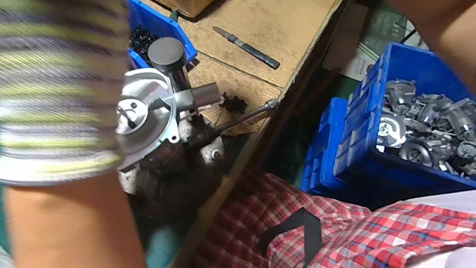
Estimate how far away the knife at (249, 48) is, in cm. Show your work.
Edge pixels: (213, 26), (278, 67)
Physical size across the view: about 17.8 cm
Size in pixels = sqrt((278 - 213)^2 + (67 - 26)^2) = 77 px
Focal length: about 220 px
Depth = focal length * physical size / size in pixels = 220 * 17.8 / 77 = 50.9 cm
